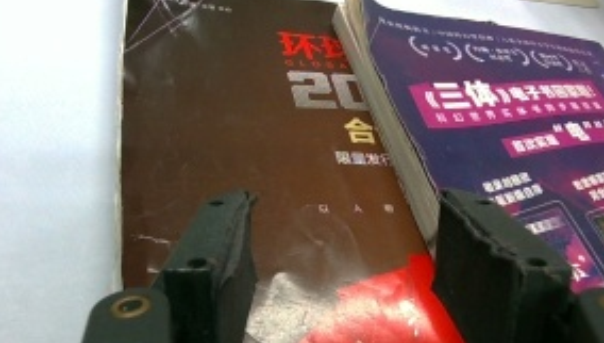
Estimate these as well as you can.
what depth is the surface at (451, 71) at
(in cm) Reply in plain English.
Roughly 21.0 cm from the viewpoint.
For the surface at (173, 299) and the brown cover near (230, 118), which is farther from the camera? Reply in plain English.
Looks like the brown cover near (230, 118).
How far off is the brown cover near (230, 118) from the surface at (173, 299) in cm? Reply in plain English.
Approximately 11.4 cm.
